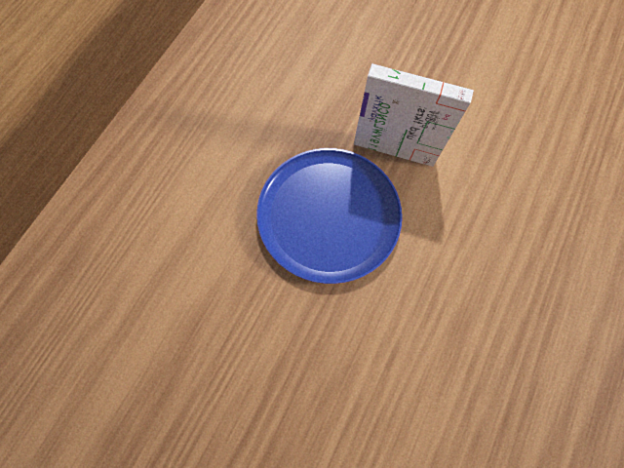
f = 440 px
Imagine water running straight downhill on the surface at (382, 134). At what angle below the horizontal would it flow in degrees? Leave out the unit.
90
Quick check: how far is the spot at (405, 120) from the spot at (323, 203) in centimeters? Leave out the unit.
13
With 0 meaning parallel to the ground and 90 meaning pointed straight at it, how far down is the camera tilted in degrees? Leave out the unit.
71
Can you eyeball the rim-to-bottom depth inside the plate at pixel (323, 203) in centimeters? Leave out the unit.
1
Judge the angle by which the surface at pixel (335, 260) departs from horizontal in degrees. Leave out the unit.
0
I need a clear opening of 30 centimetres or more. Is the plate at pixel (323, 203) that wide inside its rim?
no
